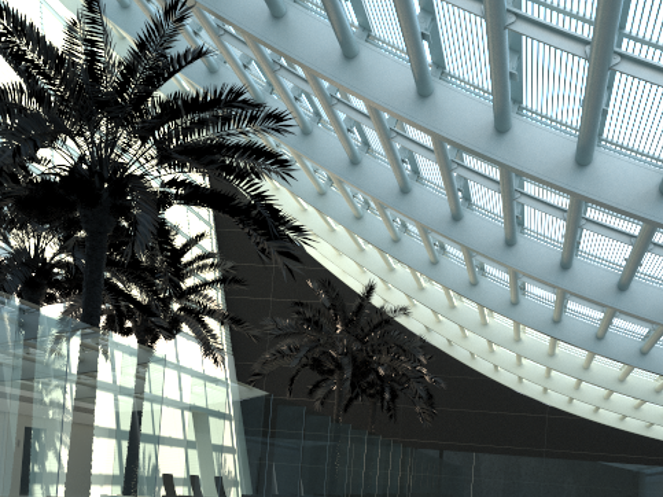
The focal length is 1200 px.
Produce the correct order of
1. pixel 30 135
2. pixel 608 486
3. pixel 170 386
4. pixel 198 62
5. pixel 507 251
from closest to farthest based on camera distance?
pixel 30 135
pixel 170 386
pixel 507 251
pixel 198 62
pixel 608 486

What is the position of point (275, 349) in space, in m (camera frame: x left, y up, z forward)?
(1.55, -2.78, 33.04)

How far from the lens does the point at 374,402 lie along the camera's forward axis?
40916mm

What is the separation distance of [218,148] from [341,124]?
10.8ft

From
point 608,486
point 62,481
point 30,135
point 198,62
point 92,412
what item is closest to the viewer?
point 62,481

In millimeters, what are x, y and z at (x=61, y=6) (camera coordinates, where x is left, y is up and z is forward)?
(7079, 6208, 33255)

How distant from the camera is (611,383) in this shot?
3049 cm

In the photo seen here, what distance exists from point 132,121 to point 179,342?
23.3m

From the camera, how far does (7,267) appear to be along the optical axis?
1907 cm

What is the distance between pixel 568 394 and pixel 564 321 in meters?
12.2

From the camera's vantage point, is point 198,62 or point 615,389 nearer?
point 198,62

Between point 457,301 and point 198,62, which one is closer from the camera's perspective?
point 198,62

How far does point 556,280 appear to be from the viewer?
62.7 feet

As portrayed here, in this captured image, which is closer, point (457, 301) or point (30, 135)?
point (30, 135)

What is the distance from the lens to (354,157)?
1965 cm

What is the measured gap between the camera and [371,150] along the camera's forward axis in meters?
20.4

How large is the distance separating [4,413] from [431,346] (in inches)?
1389

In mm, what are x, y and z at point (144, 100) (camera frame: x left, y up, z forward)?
(2157, 1662, 14457)

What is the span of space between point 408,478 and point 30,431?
32.0 meters

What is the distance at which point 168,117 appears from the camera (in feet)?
42.0

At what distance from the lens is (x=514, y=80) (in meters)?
12.2

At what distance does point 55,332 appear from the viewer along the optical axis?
34.6 ft

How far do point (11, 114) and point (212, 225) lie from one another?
32.1 metres
